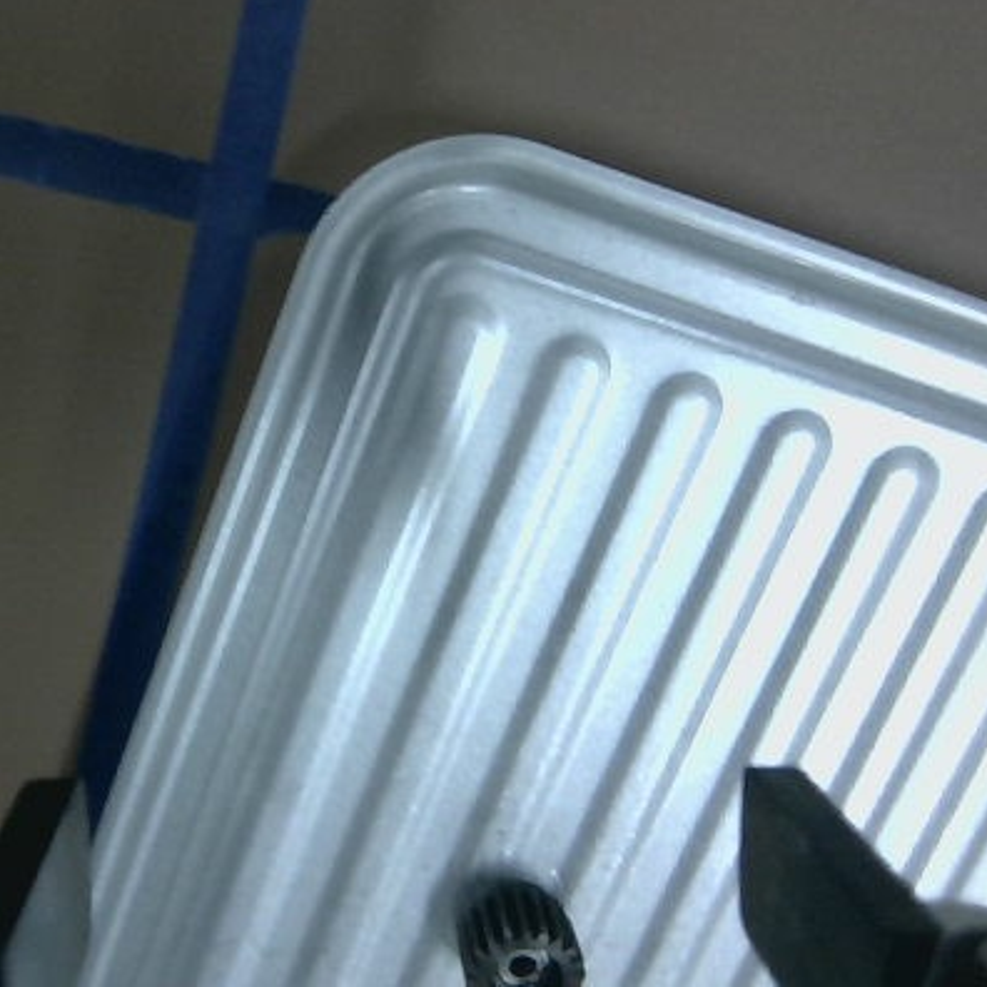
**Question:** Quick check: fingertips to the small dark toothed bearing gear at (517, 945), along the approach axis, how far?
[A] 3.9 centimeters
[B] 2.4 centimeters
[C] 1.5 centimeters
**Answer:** [A]

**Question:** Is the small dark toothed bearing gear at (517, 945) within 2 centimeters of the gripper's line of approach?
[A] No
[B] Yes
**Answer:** [A]

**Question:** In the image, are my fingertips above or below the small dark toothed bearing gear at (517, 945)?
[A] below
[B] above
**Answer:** [B]

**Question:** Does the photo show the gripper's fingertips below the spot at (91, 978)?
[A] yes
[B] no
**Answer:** [B]

